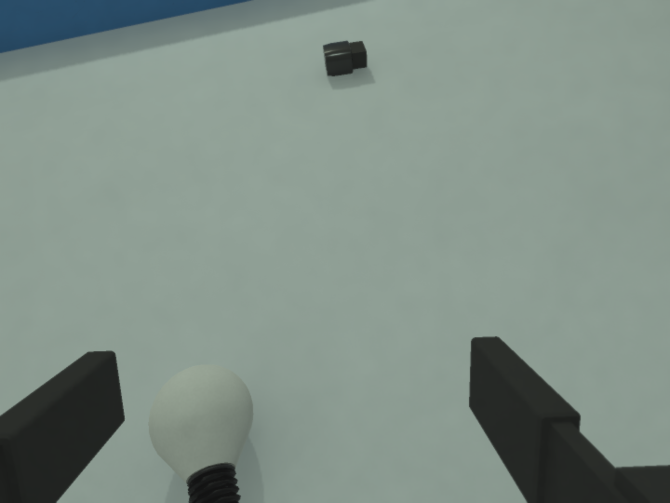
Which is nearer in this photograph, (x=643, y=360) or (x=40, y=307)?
(x=643, y=360)

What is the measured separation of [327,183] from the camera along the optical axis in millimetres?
231

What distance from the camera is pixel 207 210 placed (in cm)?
22.6

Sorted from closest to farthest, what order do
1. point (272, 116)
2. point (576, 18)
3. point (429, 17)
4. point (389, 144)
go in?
point (389, 144) → point (272, 116) → point (576, 18) → point (429, 17)

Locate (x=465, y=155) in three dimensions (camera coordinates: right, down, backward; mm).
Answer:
(76, -56, -235)

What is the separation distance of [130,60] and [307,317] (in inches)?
14.33

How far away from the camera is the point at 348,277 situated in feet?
0.600

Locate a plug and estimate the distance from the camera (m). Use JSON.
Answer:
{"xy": [344, 57], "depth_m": 0.309}

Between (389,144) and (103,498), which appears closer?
(103,498)

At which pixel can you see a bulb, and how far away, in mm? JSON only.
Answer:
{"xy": [203, 429], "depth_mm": 115}

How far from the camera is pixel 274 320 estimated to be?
0.560ft

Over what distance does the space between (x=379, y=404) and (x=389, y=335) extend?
28 mm

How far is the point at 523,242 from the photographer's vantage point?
186 mm

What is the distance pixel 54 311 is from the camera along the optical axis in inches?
7.36

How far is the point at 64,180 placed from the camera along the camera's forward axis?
26.2 cm

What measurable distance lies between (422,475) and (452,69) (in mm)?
287

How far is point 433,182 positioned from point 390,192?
0.97 inches

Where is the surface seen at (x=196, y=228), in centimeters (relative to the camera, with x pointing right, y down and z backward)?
(-7.4, -1.2, -21.6)

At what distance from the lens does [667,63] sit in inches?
11.11
